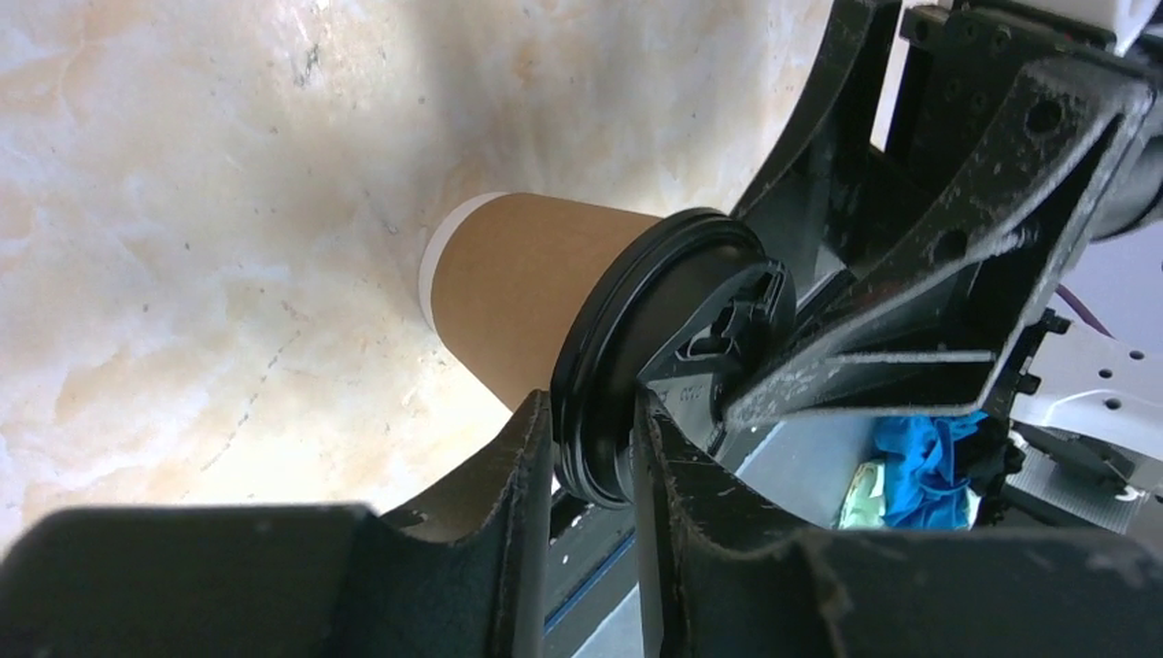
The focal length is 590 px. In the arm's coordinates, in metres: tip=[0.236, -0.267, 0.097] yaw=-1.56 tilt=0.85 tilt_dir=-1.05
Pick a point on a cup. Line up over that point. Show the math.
Cup: at (528, 295)
Going straight down, the gripper lands at: (495, 348)
Gap right in the picture: about 0.004 m
Gap up in the picture: about 0.020 m
Picture right, in the arm's axes = (cos(yaw), sin(yaw)) = (cos(-1.56), sin(-1.56)) = (0.011, -1.000)
Picture up, in the arm's axes = (-sin(yaw), cos(yaw)) = (1.000, 0.011)
Move = gap right * picture right + gap up * picture up = 0.004 * (0.011, -1.000) + 0.020 * (1.000, 0.011) = (0.020, -0.004) m
New position = tip + move = (0.236, -0.267) + (0.020, -0.004) = (0.256, -0.271) m
Distance to move = sqrt(0.020^2 + (-0.004)^2) = 0.02040 m
Already lined up (within 0.02 m)? 0.02040 >= 0.02, so no
